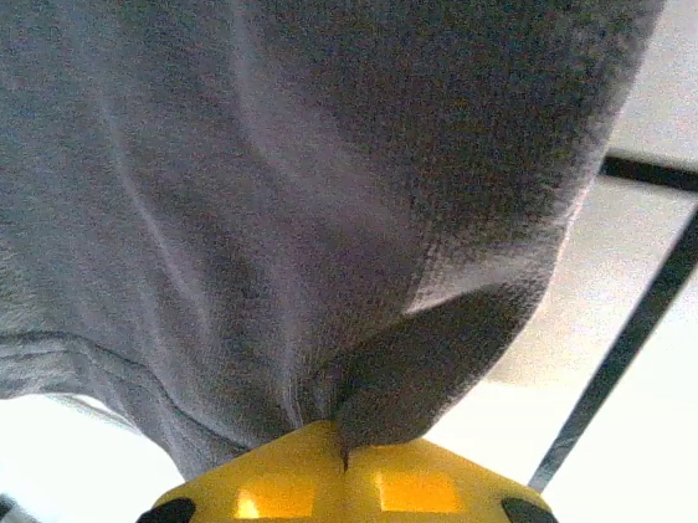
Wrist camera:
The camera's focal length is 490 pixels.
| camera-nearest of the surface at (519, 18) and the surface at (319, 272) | The surface at (519, 18) |
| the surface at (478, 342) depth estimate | 82mm |
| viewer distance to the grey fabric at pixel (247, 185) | 91mm |
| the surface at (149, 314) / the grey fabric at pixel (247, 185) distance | 64mm |
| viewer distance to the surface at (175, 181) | 98mm |
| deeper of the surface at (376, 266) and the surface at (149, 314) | The surface at (149, 314) |
